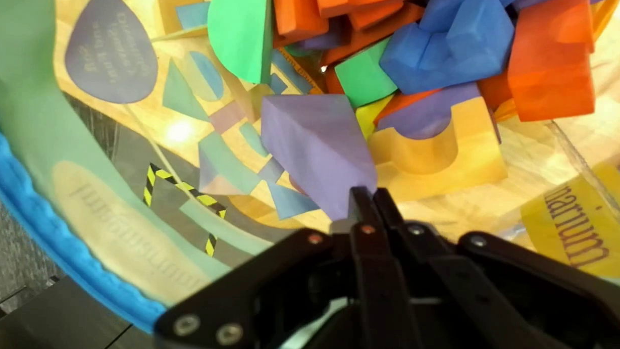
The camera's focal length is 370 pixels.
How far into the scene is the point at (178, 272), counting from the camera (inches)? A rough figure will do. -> 7 in
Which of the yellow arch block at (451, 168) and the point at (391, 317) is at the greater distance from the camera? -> The yellow arch block at (451, 168)
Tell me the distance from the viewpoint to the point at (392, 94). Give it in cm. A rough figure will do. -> 28 cm
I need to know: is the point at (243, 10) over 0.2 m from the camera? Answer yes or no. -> Yes
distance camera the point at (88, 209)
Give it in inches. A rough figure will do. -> 7 in
